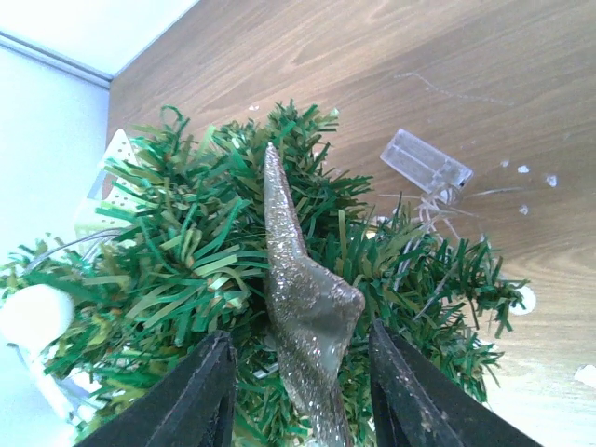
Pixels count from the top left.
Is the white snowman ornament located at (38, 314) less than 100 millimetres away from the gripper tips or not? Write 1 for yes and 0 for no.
1

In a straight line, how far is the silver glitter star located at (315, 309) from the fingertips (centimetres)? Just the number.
1.3

